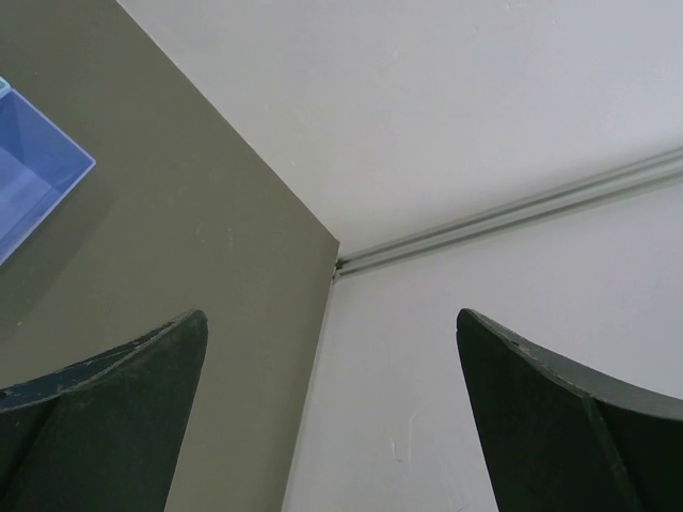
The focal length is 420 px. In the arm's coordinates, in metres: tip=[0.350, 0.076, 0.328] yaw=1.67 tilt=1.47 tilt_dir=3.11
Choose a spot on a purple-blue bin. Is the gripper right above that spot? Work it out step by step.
Purple-blue bin: pixel (44, 164)
Spot straight below the gripper: left of the image
Offset right in the image ≈ -0.047 m, after correcting for the viewing angle (in raw pixels, the point is right of the landing spot)
Offset up in the image ≈ 0.191 m
Image right, in the arm's axes = (cos(yaw), sin(yaw)) = (cos(1.67), sin(1.67)) = (-0.099, 0.995)
Image up, in the arm's axes = (-sin(yaw), cos(yaw)) = (-0.995, -0.099)
Move = offset right × image right + offset up × image up = -0.047 × (-0.099, 0.995) + 0.191 × (-0.995, -0.099) = (-0.185, -0.066) m
Target = tip + move = (0.350, 0.076) + (-0.185, -0.066) = (0.165, 0.010) m
Distance to move = √((-0.185)² + (-0.066)²) = 0.196 m
Lined up (within 0.02 m)? 0.196 ≥ 0.02, so no
